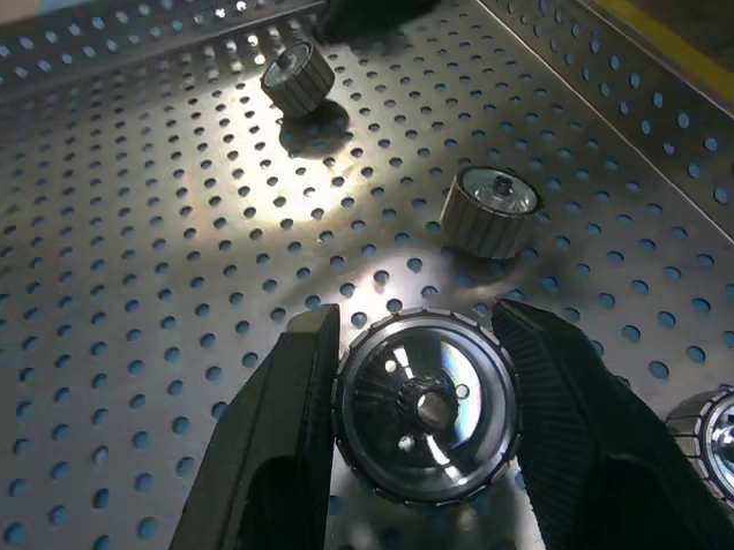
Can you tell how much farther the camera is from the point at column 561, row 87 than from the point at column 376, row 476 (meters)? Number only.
0.153
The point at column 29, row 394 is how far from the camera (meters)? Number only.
0.177
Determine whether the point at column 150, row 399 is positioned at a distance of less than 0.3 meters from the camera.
yes
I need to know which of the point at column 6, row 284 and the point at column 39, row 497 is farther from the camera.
point at column 6, row 284
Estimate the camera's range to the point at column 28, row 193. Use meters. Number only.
0.242
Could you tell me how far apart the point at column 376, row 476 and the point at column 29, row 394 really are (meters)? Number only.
0.164
